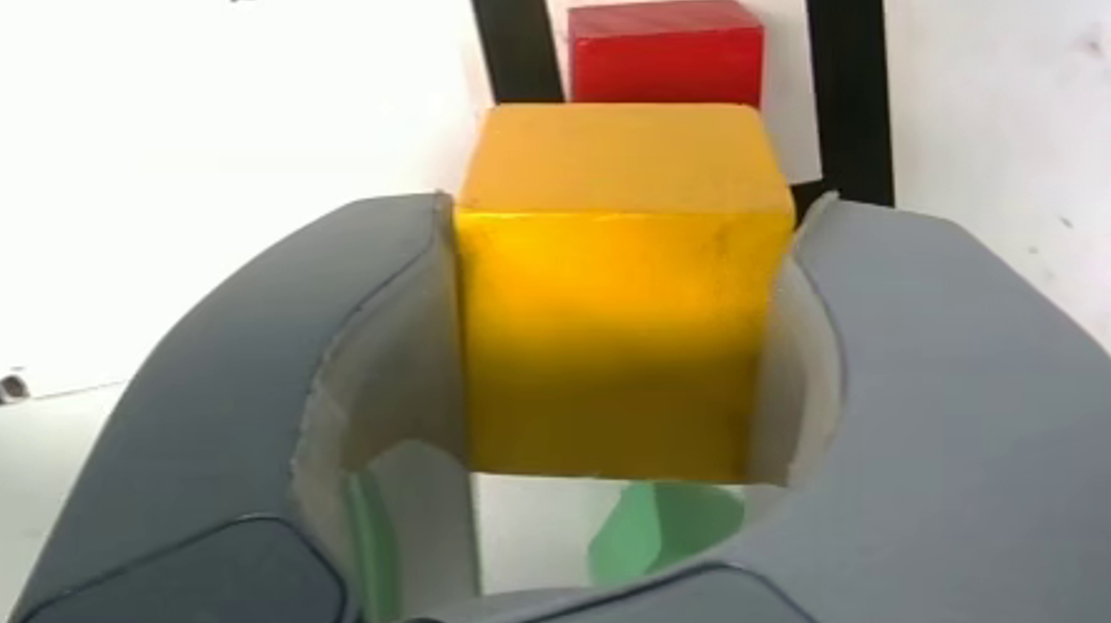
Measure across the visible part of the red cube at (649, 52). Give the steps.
Real size ≈ 4.0 cm
Edges: (569, 52), (762, 52)
Apparent size = 762 - 569 = 193 px
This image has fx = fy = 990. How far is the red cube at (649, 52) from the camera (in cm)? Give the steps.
Depth = focal length · real size / apparent size = 990 · 4.0 / 193 = 20.5 cm
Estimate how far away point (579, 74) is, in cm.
20.9
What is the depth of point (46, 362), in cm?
29.7
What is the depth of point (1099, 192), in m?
0.253
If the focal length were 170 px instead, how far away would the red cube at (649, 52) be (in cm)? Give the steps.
Depth = focal length · real size / apparent size = 170 · 4.0 / 193 = 3.5 cm
